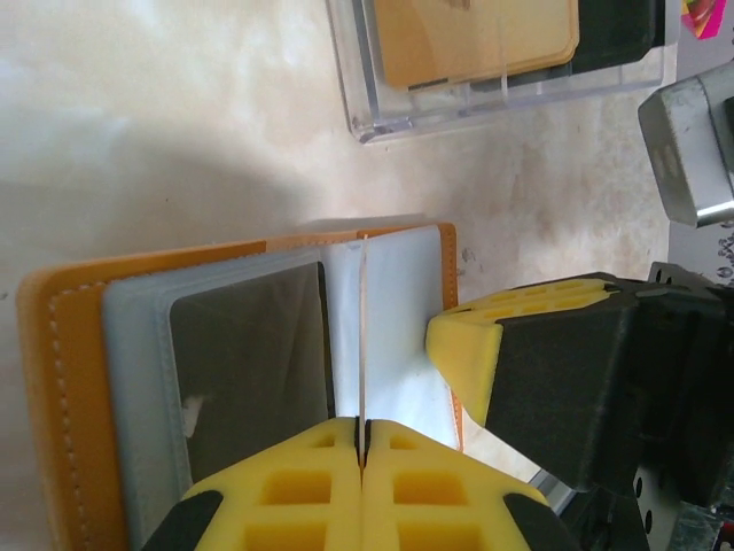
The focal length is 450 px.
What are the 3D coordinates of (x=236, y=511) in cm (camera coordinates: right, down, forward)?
(-1.6, 3.0, 5.9)

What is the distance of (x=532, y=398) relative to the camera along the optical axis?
138mm

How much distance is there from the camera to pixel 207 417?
0.097 m

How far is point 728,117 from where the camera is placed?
11.6 cm

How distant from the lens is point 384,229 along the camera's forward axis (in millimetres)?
161

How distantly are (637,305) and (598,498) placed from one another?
0.293 m

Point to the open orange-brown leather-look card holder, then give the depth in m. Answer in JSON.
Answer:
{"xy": [52, 379], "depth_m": 0.084}

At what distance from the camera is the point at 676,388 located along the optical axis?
0.411ft

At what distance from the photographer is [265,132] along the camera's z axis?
12.5cm

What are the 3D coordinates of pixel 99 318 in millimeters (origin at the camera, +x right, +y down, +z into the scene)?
(-51, 8, 88)

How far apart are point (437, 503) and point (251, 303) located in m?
0.059

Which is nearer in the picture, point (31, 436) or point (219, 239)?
point (31, 436)

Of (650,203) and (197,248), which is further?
(650,203)

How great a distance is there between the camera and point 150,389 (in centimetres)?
9.0

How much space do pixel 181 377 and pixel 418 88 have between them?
11.2 centimetres

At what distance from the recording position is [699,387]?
0.123m

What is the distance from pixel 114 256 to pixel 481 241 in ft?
0.517

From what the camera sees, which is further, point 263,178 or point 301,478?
point 263,178
